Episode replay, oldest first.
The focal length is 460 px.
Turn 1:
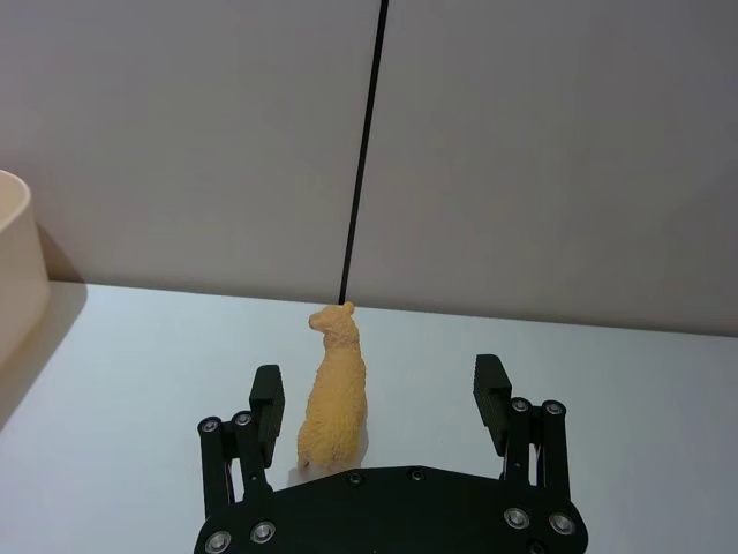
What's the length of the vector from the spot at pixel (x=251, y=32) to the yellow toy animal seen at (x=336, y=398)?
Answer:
Approximately 0.187 m
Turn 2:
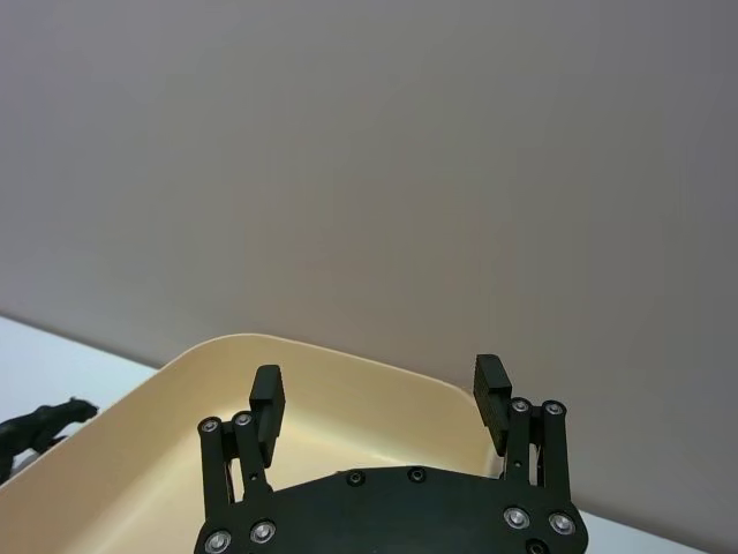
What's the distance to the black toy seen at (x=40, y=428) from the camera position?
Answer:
Approximately 0.339 m
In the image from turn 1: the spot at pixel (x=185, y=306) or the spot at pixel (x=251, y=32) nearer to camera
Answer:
The spot at pixel (x=251, y=32)
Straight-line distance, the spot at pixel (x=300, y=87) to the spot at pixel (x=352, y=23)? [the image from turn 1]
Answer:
Approximately 0.043 m
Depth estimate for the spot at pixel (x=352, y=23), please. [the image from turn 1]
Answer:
Approximately 0.228 m
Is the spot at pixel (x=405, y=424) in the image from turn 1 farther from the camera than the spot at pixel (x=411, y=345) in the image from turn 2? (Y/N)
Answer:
N
